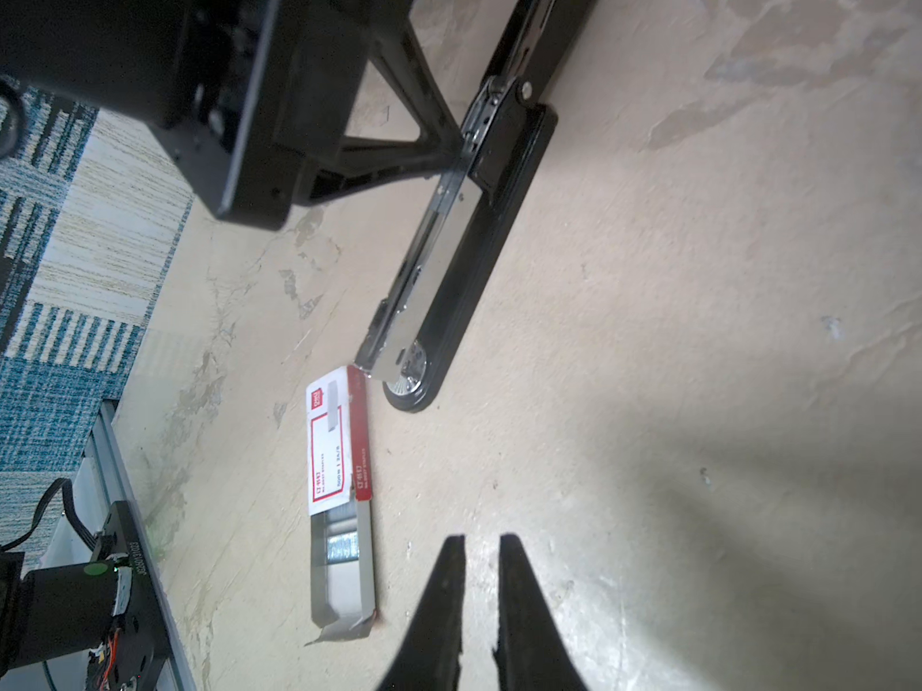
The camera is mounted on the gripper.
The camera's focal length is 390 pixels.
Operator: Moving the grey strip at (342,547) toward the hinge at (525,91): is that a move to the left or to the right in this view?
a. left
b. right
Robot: b. right
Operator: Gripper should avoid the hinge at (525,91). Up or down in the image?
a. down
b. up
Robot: a. down
